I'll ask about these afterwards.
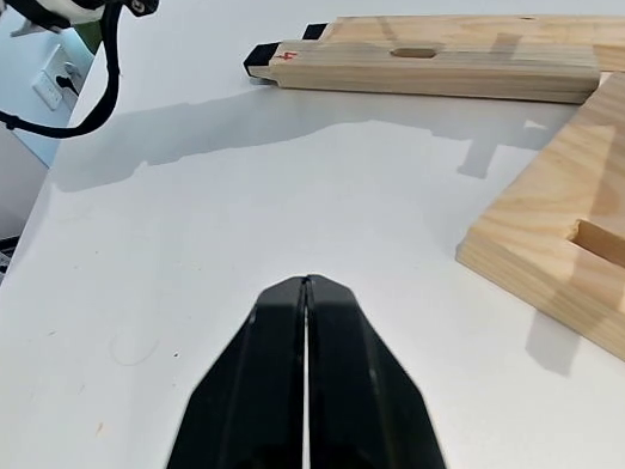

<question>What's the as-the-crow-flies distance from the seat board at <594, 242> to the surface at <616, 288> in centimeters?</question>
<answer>Approximately 2.7 cm</answer>
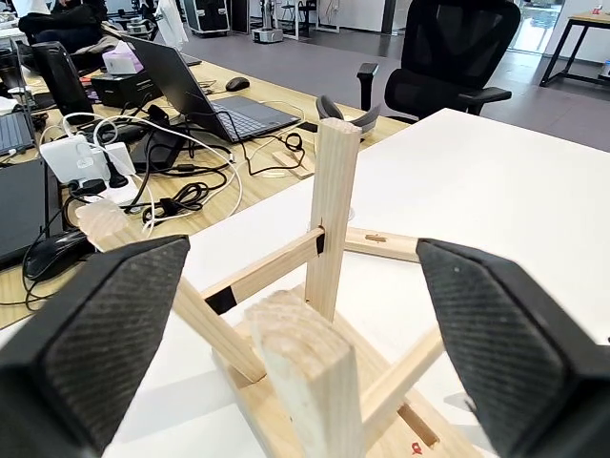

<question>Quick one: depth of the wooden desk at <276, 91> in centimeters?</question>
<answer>Approximately 108.7 cm</answer>
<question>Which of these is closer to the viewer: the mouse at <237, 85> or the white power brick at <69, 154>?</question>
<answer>The white power brick</answer>
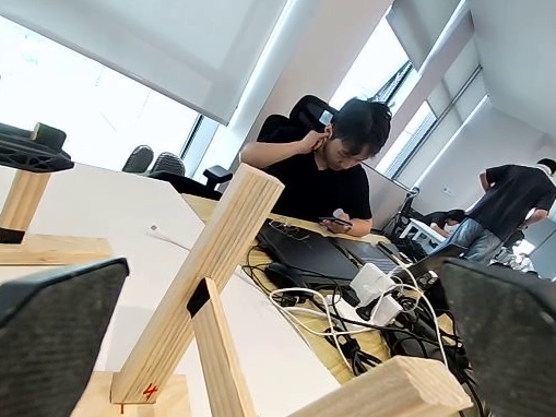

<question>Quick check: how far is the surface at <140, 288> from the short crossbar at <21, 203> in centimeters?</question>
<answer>Approximately 15.8 cm</answer>
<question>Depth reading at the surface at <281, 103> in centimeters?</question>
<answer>Approximately 182.1 cm</answer>
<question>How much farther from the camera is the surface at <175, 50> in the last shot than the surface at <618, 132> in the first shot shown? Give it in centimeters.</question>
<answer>151.2 cm</answer>
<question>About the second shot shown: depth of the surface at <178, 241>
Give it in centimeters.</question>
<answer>Approximately 8.9 cm</answer>
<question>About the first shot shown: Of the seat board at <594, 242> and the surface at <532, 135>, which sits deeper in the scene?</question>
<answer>The surface at <532, 135></answer>
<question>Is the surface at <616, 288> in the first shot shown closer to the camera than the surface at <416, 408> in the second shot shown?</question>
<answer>Yes</answer>
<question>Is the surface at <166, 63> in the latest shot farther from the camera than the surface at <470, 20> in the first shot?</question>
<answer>Yes</answer>
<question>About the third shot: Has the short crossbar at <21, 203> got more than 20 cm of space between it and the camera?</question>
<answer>Yes</answer>
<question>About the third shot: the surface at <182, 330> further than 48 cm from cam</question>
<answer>No</answer>
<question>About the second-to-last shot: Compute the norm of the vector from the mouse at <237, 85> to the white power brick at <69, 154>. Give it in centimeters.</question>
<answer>Approximately 74.3 cm</answer>
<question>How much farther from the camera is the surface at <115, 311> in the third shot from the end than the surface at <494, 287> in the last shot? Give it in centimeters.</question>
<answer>14.4 cm</answer>
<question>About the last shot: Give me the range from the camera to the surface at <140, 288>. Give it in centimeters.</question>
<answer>Approximately 42.1 cm</answer>
